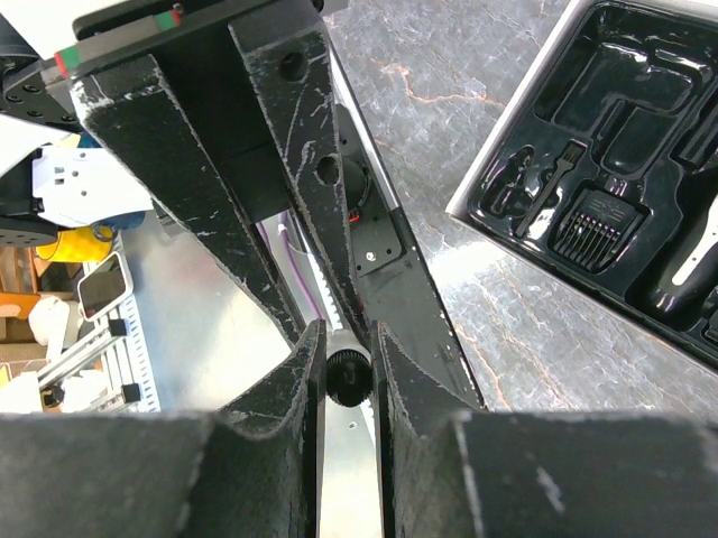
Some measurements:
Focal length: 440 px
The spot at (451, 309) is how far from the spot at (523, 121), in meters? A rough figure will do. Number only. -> 0.18
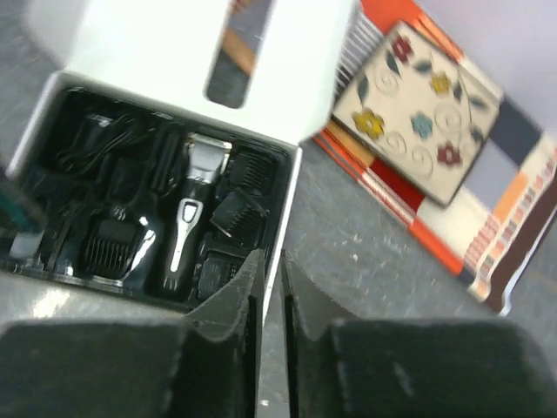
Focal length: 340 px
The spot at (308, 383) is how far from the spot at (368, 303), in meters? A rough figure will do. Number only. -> 0.41
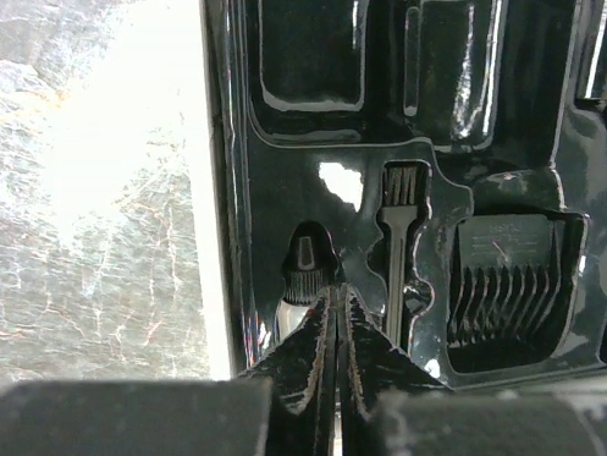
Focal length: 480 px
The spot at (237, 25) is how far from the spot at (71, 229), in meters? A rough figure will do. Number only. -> 0.11
